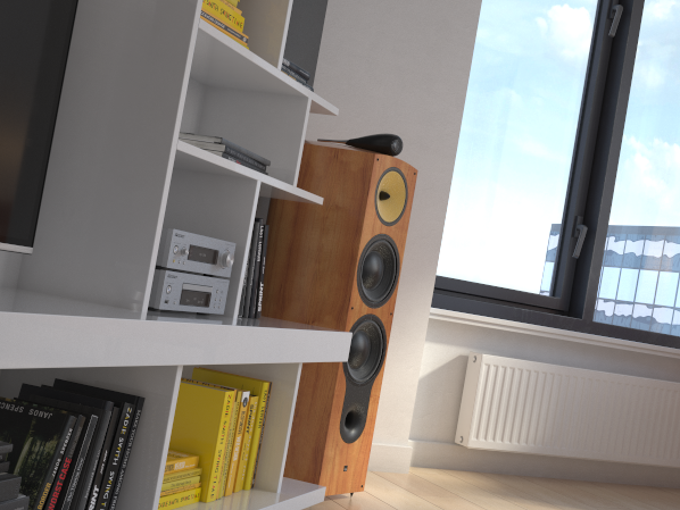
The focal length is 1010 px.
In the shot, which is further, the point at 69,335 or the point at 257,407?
the point at 257,407

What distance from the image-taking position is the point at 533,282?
14.3ft

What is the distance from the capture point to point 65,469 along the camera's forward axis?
1.80m

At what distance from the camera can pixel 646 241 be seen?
15.1 feet

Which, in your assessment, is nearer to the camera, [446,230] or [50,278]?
[50,278]

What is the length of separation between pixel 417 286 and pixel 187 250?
1.58 meters

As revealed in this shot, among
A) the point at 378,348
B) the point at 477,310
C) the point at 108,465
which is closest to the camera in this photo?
the point at 108,465

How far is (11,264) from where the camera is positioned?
6.92 feet

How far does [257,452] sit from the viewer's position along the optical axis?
2.55 m

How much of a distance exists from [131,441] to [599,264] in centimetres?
284

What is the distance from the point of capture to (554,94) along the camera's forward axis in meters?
4.37

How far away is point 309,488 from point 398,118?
1437 mm

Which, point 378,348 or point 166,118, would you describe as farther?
point 378,348

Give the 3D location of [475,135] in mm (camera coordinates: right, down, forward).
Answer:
(571, -501, 4209)

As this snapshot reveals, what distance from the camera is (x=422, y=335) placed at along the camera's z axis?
3611 millimetres

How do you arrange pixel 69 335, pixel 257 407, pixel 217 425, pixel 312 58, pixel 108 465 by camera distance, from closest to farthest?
pixel 69 335 < pixel 108 465 < pixel 217 425 < pixel 257 407 < pixel 312 58

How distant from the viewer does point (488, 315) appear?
4.12m

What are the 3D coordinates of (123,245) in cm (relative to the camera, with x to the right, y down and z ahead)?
(-43, -2, 205)

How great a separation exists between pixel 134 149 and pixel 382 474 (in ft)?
5.99

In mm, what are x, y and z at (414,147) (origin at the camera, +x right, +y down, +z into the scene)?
(265, -383, 3570)

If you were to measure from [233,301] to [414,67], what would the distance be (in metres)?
1.48

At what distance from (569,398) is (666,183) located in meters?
1.31

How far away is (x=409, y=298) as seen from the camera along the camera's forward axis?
11.8 ft
